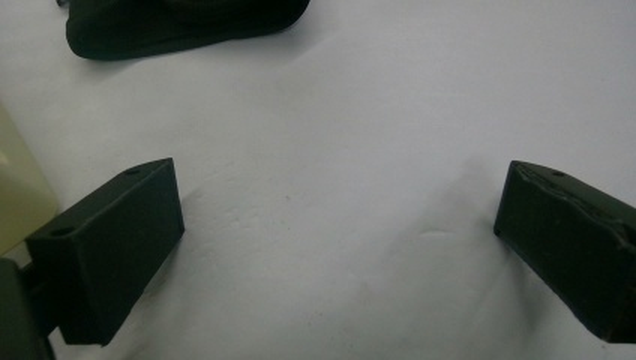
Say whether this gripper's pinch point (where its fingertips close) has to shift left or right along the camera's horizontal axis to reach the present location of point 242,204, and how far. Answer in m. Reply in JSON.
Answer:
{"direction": "left", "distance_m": 0.033}

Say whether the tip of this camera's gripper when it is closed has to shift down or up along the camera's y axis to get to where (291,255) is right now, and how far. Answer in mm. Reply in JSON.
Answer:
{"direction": "down", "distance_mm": 20}

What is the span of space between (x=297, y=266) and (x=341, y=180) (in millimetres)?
30

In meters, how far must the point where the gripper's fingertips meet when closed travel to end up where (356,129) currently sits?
0.019

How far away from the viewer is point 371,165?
0.106 metres

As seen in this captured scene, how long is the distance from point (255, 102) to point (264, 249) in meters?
0.052

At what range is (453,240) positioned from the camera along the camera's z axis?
3.80 inches

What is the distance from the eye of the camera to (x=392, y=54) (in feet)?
0.415

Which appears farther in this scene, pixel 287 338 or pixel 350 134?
pixel 350 134

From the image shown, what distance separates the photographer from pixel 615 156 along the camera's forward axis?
0.110 metres

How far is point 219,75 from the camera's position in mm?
120

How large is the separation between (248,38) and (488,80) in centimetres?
9.4

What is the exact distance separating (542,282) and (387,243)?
0.147ft

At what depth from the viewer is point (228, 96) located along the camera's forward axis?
4.56 inches

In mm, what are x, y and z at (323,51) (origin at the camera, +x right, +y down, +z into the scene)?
(2, -50, 126)

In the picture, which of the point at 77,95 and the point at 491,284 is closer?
the point at 491,284

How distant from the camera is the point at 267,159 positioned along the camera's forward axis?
0.106m

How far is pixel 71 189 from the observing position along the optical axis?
100mm

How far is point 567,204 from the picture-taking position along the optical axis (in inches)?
2.47

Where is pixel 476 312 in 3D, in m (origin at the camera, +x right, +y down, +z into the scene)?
(0.043, 0.036, 0.088)

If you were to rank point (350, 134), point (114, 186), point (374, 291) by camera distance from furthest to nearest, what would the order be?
point (350, 134)
point (374, 291)
point (114, 186)

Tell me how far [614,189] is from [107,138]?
0.549 ft

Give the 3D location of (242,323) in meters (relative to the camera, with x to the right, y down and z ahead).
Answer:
(-0.020, 0.038, 0.086)

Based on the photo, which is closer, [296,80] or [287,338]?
[287,338]

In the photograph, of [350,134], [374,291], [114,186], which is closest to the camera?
[114,186]

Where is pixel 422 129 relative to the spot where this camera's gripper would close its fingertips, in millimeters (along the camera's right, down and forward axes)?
(26, -19, 1)
